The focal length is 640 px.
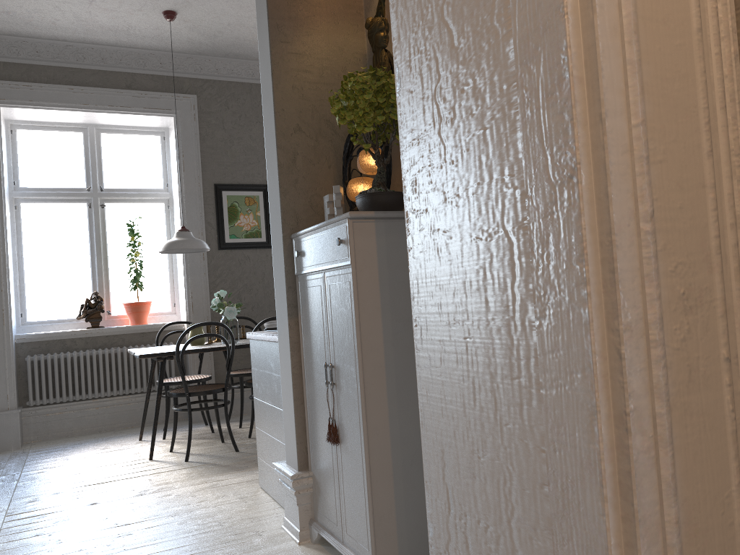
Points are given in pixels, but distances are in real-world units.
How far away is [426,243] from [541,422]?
0.31 meters

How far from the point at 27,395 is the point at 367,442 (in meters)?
4.43

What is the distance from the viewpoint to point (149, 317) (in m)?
5.97

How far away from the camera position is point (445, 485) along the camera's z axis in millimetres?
882

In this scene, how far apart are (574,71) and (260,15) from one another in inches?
100

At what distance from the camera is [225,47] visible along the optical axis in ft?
18.6

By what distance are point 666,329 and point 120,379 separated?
5.71m

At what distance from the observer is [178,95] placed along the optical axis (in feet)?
19.1

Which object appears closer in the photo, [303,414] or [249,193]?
[303,414]

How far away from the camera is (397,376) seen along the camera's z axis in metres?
2.21

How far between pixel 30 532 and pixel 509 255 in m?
3.23

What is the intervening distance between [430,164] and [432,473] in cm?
44

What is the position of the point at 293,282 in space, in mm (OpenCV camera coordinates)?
(-443, 23, 2732)

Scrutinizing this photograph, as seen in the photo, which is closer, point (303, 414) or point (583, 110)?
point (583, 110)

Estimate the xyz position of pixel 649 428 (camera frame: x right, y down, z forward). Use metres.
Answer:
(0.24, 0.14, 0.61)

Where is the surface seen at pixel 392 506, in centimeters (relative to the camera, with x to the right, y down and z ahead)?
(-2, 78, 217)

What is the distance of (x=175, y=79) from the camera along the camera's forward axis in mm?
5845

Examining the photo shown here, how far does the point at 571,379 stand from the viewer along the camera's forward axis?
25.4 inches

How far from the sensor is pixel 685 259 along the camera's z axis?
25.3 inches

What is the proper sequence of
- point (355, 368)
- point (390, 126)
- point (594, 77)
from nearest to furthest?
point (594, 77) → point (355, 368) → point (390, 126)

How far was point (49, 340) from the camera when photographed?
5459mm

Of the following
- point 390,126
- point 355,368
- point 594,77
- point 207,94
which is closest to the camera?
point 594,77

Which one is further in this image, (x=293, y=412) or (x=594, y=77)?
(x=293, y=412)
